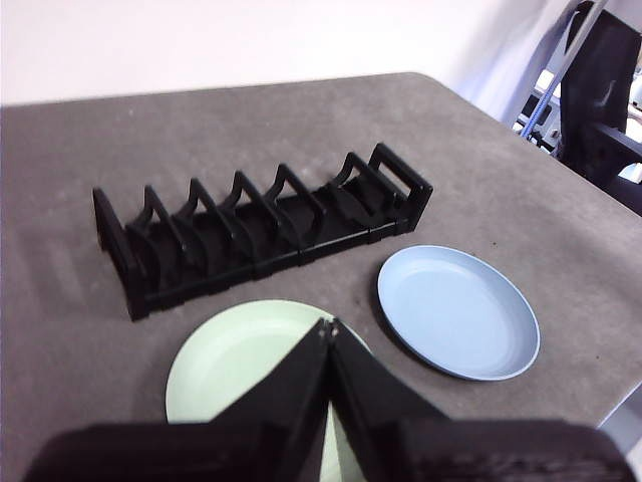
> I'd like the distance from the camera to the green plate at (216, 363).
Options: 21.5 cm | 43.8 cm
43.8 cm
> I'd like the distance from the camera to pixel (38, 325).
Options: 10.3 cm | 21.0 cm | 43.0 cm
43.0 cm
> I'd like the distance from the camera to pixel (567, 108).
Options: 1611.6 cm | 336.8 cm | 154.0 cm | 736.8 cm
154.0 cm
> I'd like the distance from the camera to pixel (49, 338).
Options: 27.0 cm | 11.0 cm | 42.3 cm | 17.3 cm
42.3 cm
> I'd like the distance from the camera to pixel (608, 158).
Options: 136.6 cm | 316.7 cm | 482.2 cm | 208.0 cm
136.6 cm
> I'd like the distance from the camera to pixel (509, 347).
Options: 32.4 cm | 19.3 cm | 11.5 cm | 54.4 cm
54.4 cm
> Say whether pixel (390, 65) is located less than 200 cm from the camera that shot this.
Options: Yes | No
Yes
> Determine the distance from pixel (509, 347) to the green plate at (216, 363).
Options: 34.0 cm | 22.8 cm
34.0 cm
